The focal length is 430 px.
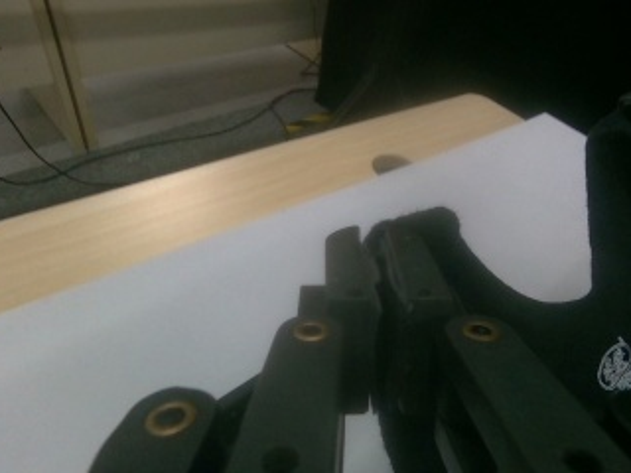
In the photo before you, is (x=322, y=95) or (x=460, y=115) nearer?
(x=460, y=115)

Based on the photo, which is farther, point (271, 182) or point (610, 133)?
point (271, 182)

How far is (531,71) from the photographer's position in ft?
3.654

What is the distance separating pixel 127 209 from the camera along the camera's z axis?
1.111 feet

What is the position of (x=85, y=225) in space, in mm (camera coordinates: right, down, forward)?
(-170, -8, 322)

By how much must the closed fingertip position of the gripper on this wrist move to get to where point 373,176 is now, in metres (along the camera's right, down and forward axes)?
(0.044, -0.066, 0.305)

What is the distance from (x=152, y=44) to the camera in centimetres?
130.7

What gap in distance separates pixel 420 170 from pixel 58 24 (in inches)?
45.31

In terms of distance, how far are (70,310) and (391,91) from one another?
1386mm

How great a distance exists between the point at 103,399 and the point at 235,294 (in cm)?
9.1

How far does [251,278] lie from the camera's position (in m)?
0.282

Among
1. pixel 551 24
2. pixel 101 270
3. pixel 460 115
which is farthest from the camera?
pixel 551 24

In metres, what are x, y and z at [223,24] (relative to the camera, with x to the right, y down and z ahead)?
(-0.300, -0.697, 1.411)

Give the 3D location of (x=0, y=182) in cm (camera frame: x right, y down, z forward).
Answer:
(-88.3, -15.3, 122.5)

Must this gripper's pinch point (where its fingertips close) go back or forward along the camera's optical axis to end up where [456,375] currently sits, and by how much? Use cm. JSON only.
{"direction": "back", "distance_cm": 4.8}

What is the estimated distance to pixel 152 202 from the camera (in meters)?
0.348

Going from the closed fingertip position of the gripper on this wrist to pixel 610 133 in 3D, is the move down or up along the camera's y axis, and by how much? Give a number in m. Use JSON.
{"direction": "up", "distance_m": 0.050}

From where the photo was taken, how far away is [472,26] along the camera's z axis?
1.208 metres

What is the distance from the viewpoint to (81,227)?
31.9 centimetres

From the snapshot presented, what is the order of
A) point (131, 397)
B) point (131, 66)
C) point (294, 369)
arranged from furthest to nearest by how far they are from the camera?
point (131, 66), point (131, 397), point (294, 369)

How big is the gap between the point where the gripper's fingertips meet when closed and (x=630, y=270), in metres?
0.116

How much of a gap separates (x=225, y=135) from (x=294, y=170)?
1228mm

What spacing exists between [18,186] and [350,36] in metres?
1.080

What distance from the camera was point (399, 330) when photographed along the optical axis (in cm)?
7.8

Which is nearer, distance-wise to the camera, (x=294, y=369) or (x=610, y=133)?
(x=294, y=369)

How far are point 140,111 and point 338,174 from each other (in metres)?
1.395

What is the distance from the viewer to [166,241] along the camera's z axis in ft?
1.056
